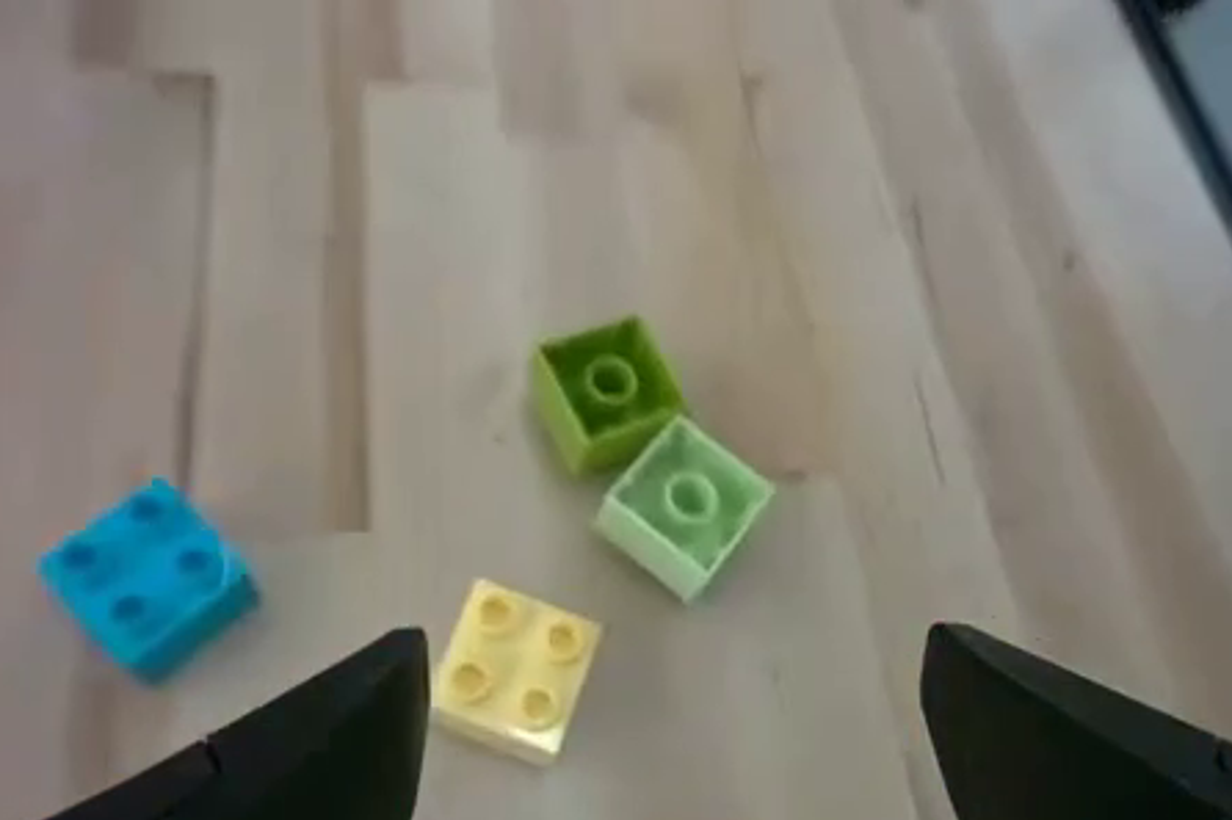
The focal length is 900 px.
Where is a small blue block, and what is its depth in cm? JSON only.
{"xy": [147, 578], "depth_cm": 19.2}
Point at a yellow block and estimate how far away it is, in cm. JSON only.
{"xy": [517, 661], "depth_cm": 20.2}
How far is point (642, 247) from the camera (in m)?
0.28
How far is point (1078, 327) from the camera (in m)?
0.30
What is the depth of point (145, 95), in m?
0.27
